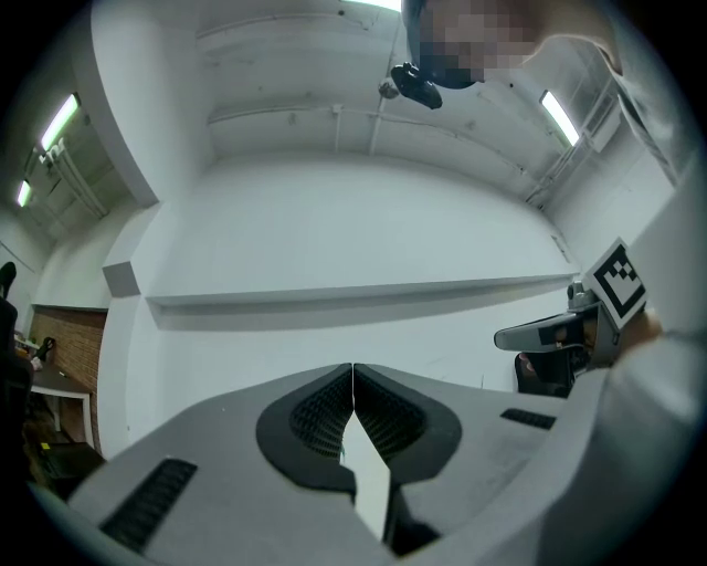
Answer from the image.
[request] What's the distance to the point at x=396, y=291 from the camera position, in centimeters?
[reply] 95.7 centimeters
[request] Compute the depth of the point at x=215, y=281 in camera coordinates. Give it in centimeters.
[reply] 72.1 centimeters
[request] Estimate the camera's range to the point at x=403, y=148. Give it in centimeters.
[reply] 161.4 centimeters
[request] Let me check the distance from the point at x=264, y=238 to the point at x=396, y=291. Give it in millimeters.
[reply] 827 millimeters
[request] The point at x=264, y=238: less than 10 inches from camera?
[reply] No
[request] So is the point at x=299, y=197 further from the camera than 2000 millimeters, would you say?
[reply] No
